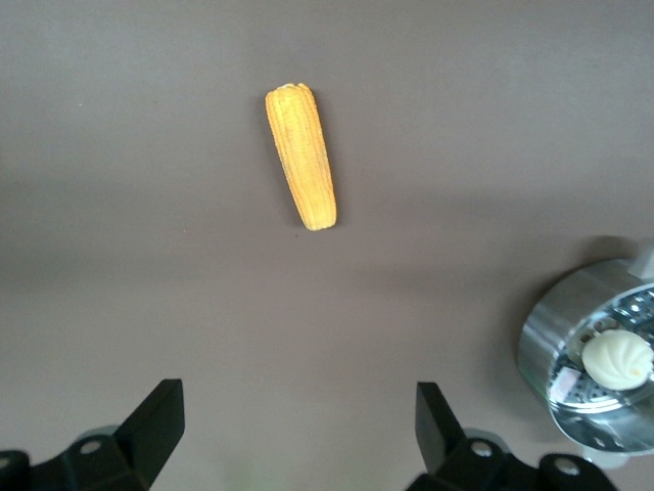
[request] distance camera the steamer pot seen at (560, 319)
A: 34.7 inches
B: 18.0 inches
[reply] B
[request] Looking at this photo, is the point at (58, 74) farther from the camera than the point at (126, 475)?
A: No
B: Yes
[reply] B
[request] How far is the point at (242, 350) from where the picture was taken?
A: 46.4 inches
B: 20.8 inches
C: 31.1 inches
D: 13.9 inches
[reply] B
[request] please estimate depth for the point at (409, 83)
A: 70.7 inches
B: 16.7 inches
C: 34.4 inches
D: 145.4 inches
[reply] B
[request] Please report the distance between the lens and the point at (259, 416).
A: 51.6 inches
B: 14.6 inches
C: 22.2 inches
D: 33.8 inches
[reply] C
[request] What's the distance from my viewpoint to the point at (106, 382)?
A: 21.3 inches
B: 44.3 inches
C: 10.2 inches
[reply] A
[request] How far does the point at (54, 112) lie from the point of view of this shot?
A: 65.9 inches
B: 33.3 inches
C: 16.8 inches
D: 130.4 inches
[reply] C
